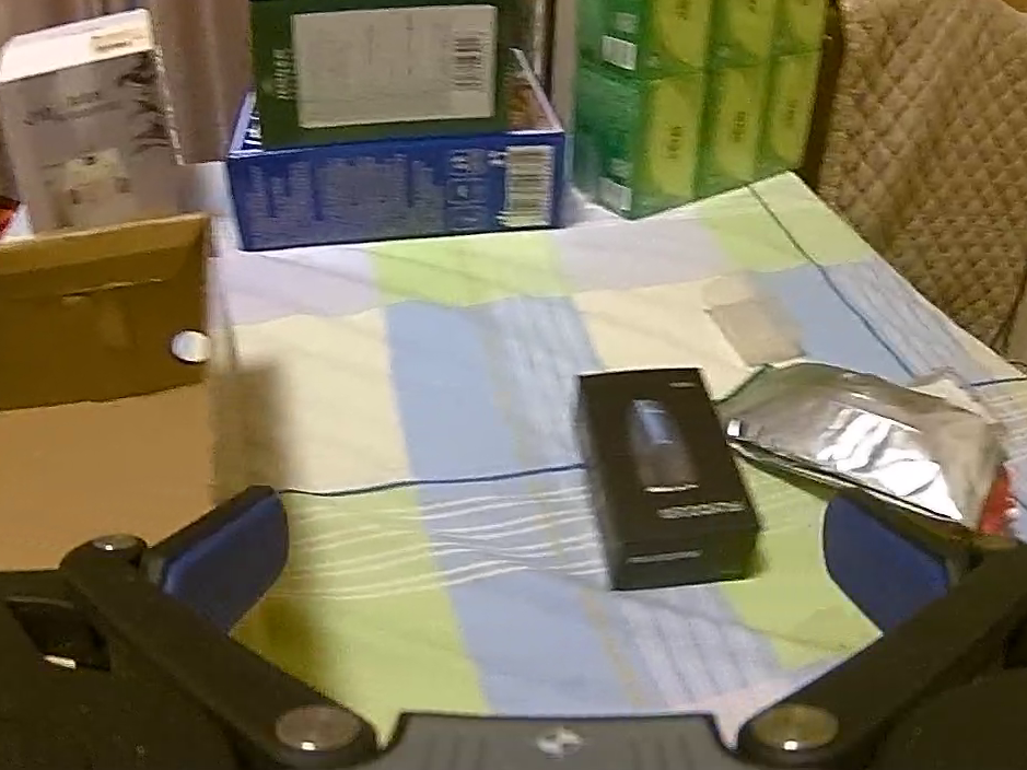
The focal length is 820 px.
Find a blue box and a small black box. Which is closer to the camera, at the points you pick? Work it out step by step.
Blue box: pixel (396, 152), depth ≈ 63.3 cm
Small black box: pixel (666, 477), depth ≈ 42.6 cm
Depths: 42.6 < 63.3
Closer to the camera: small black box
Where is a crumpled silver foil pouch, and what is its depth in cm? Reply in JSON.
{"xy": [872, 436], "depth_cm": 45.1}
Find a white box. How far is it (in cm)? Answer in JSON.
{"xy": [84, 119], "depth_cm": 55.6}
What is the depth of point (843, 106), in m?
0.850
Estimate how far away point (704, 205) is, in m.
0.762
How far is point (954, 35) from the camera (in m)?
0.850
